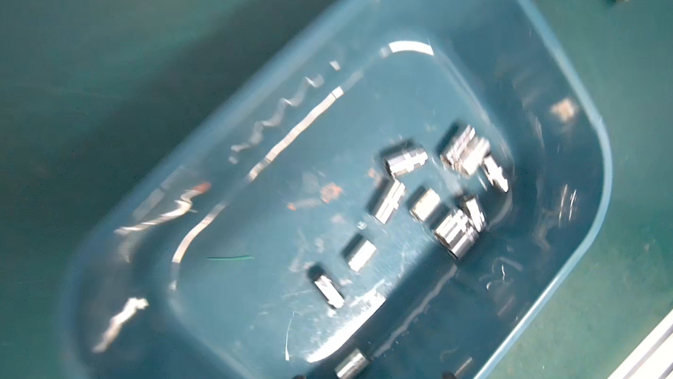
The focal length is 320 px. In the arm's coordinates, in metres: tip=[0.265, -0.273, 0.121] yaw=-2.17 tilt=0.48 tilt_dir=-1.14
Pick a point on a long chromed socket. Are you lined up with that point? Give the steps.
Long chromed socket: at (393, 194)
Where the gripper would land: (330, 262)
Error right in the image ~ 0.040 m
Error up in the image ~ 0.038 m
Image right, in the arm's axes = (cos(yaw), sin(yaw)) = (cos(-2.17), sin(-2.17)) = (-0.564, -0.826)
Image up, in the arm's axes = (-sin(yaw), cos(yaw)) = (0.826, -0.564)
Move = error right * image right + error up * image up = 0.040 * (-0.564, -0.826) + 0.038 * (0.826, -0.564) = (0.009, -0.054) m
New position = tip + move = (0.265, -0.273) + (0.009, -0.054) = (0.274, -0.327) m
Length of the move = sqrt(0.009**2 + (-0.054)**2) = 0.055 m
Lined up (within 0.02 m)? 0.055 >= 0.02, so no
